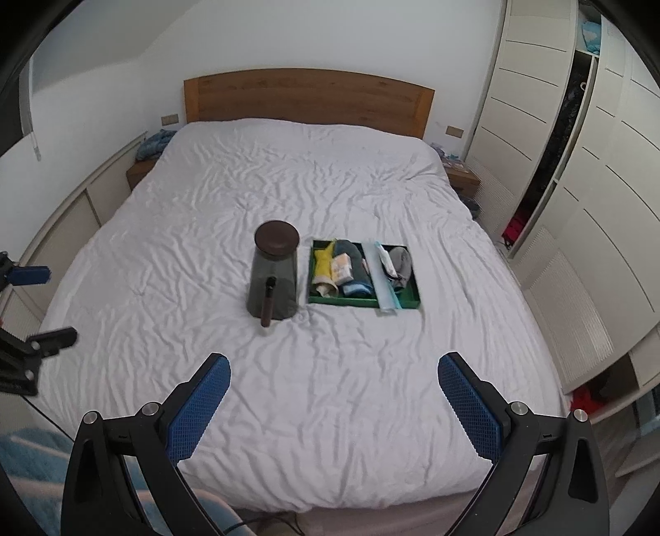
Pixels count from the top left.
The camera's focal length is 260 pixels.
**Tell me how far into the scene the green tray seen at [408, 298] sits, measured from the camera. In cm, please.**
66.0 cm

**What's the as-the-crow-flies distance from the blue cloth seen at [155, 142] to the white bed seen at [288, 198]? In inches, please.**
57.4 in

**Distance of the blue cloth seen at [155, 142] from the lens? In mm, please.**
1410 mm

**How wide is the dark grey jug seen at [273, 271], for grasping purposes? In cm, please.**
9.9 cm

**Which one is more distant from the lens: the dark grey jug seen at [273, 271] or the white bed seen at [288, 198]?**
the white bed

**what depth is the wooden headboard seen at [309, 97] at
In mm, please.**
1404 mm

